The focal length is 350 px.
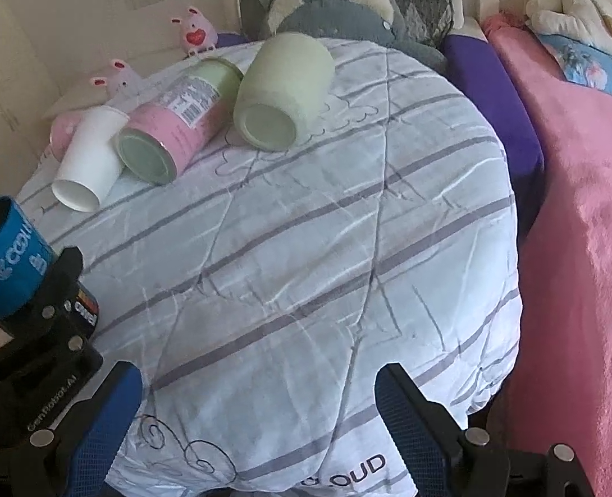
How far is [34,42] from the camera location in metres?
1.269

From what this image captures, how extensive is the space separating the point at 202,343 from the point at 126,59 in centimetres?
179.5

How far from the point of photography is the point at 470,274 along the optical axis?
0.199 m

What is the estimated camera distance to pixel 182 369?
179 millimetres

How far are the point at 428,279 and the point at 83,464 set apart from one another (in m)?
0.189

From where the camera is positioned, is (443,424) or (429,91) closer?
(443,424)

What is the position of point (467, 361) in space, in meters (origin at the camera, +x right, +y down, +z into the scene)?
(0.102, 0.066, 0.190)

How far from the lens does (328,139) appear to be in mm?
289

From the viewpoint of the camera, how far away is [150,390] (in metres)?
0.173

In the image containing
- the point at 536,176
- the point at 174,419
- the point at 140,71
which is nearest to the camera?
the point at 174,419

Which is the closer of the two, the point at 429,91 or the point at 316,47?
the point at 316,47

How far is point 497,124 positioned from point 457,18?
54.9 cm

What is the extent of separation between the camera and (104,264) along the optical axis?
242 mm

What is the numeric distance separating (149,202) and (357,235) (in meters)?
0.179

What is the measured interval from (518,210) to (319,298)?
1.742 ft

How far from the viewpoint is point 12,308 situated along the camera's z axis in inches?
5.58

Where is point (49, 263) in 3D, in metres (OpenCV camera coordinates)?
(-0.153, 0.006, 0.167)

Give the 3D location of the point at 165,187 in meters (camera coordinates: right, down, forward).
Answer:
(-0.122, -0.056, 0.285)

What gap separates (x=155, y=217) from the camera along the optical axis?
0.264 meters

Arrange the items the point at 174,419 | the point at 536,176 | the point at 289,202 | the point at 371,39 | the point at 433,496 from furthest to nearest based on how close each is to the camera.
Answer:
the point at 371,39 > the point at 536,176 > the point at 289,202 > the point at 174,419 > the point at 433,496

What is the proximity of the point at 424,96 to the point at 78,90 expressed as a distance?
1766 millimetres

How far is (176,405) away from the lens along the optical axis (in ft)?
0.544

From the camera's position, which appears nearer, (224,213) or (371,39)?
(224,213)
